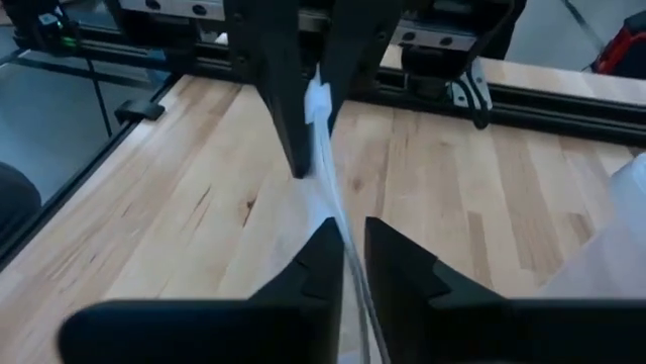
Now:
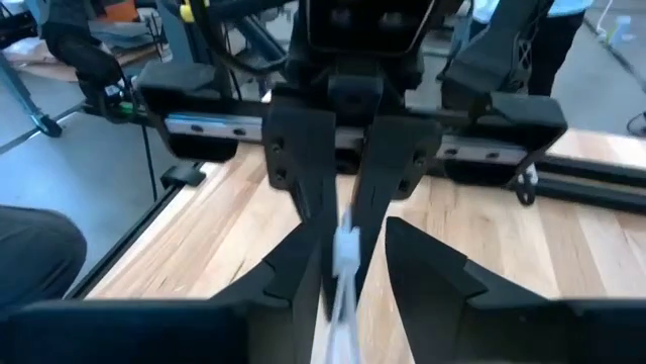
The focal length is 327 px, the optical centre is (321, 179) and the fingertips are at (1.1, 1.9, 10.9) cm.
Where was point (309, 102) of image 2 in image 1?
out of view
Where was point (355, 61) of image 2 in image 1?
out of view
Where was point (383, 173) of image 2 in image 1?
[346, 44]
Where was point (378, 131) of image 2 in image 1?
[341, 3]
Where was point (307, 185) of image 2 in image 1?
[272, 60]
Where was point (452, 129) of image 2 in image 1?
[409, 13]
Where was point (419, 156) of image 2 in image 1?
[380, 30]
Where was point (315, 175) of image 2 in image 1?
[278, 46]
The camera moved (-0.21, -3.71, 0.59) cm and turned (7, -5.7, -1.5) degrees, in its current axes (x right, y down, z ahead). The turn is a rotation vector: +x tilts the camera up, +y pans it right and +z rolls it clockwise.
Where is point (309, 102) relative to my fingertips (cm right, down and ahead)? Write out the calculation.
In image 1: out of view, so can't triangulate
Depth by eye ≈ 14.4 cm
Right of the camera = (x − centre x) × depth / focal length = (309 − 321) × 14.4 / 327 = -0.5 cm
Down from the camera = (y − centre y) × depth / focal length = (102 − 179) × 14.4 / 327 = -3.4 cm
Offset = (right, down, depth) − fingertips = (-0.5, -3.4, 14.4) − (1.1, 1.9, 10.9) = (-1.6, -5.3, 3.5) cm
Is that point where the fingertips would close? no
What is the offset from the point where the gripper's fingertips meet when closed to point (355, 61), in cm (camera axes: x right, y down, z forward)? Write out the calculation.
In image 1: out of view, so can't triangulate
Depth by eye ≈ 14.6 cm
Right of the camera = (x − centre x) × depth / focal length = (355 − 321) × 14.6 / 327 = 1.5 cm
Down from the camera = (y − centre y) × depth / focal length = (61 − 179) × 14.6 / 327 = -5.3 cm
Offset = (right, down, depth) − fingertips = (1.5, -5.3, 14.6) − (1.1, 1.9, 10.9) = (0.4, -7.2, 3.7) cm
Is that point where the fingertips would close? no
